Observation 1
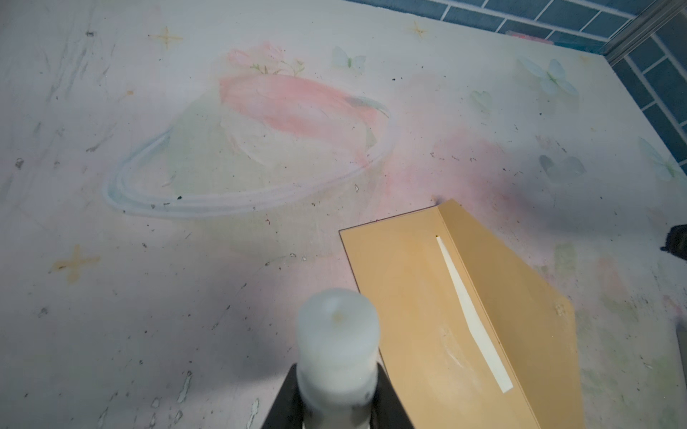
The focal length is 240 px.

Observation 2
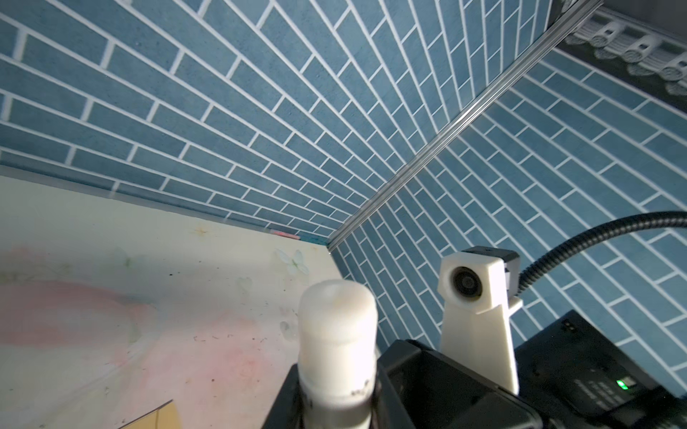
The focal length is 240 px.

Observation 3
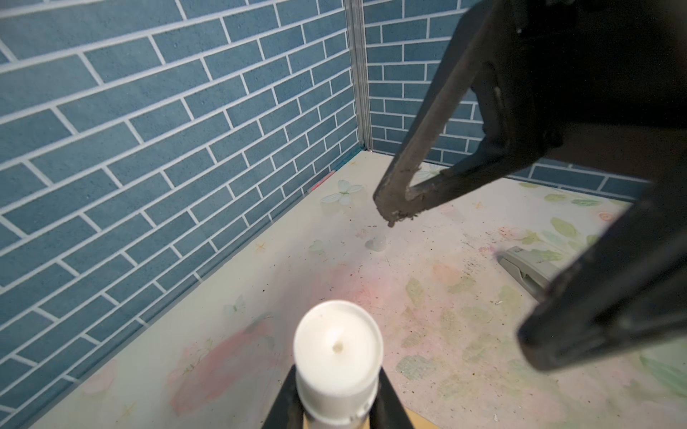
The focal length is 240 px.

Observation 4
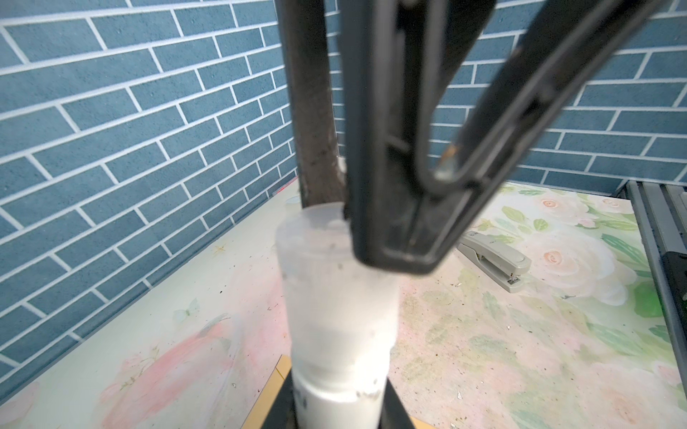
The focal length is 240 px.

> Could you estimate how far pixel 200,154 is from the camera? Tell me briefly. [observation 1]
Pixel 200,154 sits about 20.8 centimeters away.
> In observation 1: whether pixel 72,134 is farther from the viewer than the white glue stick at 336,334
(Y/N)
Y
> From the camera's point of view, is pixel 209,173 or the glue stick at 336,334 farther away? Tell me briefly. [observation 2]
It's pixel 209,173.
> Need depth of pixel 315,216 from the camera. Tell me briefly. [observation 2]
77.4 centimeters or so.
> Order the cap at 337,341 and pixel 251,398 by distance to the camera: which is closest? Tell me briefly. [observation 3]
The cap at 337,341 is nearer.
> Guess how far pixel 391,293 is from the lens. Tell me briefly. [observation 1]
Roughly 20.5 centimeters.
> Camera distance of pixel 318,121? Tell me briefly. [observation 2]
Its depth is about 51.3 centimeters.
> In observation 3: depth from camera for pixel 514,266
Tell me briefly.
Roughly 38.8 centimeters.
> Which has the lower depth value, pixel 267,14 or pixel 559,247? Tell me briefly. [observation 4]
I'd say pixel 559,247.
